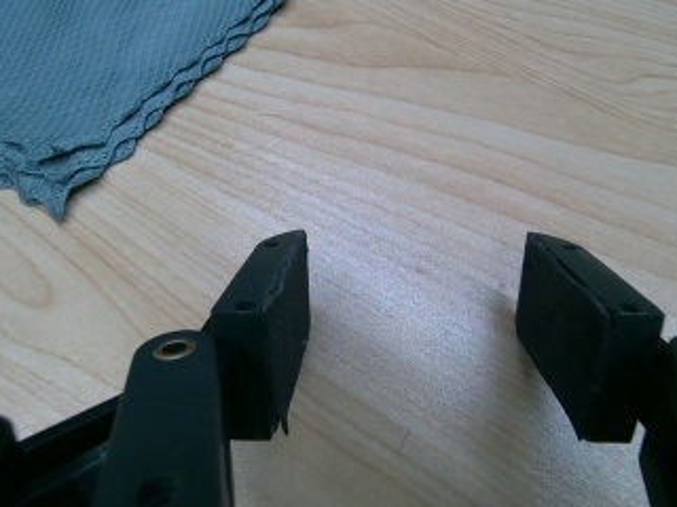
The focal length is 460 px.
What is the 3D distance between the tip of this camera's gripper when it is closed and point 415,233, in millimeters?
14

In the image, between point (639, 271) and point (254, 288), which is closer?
point (254, 288)

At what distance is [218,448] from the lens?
0.167 ft

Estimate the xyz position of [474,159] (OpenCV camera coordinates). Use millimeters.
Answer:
(40, -27, 130)

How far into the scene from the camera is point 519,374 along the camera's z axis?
0.325 ft

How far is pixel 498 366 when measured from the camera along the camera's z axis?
10.0 cm

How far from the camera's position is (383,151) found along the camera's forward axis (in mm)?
134

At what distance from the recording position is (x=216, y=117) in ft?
0.476

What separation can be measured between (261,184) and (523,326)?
0.079 metres

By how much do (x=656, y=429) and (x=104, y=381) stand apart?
10.7 centimetres

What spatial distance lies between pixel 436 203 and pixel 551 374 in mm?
55

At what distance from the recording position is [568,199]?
0.397ft

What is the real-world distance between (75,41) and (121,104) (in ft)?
0.134

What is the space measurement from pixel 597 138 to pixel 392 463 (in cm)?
10.9

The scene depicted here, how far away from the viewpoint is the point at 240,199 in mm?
129

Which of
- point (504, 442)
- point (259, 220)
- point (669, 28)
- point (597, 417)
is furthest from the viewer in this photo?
point (669, 28)

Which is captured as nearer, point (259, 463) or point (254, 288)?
point (254, 288)

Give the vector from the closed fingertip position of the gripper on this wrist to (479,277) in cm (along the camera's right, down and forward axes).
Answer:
(1.6, 0.0, 0.0)

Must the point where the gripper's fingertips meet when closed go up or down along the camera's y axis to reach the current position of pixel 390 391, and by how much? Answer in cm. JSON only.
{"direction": "down", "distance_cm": 2.4}

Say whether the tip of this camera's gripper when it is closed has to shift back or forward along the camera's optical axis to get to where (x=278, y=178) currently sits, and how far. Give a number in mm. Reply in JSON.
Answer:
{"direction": "forward", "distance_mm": 20}

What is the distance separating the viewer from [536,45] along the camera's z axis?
153 mm

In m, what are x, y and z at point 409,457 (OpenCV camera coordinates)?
(0.015, 0.042, 0.093)

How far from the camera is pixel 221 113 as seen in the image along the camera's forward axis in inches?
5.75

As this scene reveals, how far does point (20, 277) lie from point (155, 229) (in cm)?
3.4

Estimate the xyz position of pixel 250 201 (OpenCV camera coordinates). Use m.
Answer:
(-0.024, -0.014, 0.128)

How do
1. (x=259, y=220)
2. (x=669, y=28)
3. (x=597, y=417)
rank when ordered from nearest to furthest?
(x=597, y=417) → (x=259, y=220) → (x=669, y=28)
